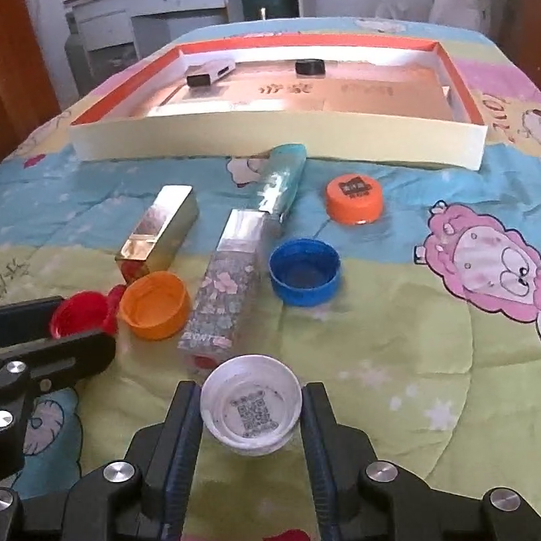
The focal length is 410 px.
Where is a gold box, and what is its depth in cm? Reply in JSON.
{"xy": [149, 250], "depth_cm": 18.6}
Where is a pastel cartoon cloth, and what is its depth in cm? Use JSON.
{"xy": [502, 335], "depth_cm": 14.7}
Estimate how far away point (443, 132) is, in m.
0.21
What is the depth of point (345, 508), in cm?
6.8
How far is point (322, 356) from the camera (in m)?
0.15
